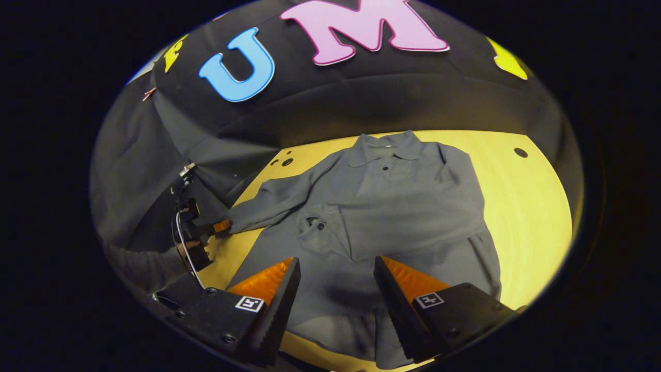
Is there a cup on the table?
No, there is no cup on the table.
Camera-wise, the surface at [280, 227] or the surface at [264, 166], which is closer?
surface at [280, 227]
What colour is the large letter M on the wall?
Pink
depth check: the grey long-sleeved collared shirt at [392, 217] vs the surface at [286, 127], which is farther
surface at [286, 127]
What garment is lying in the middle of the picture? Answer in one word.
Shirt
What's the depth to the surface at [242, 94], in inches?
16.1
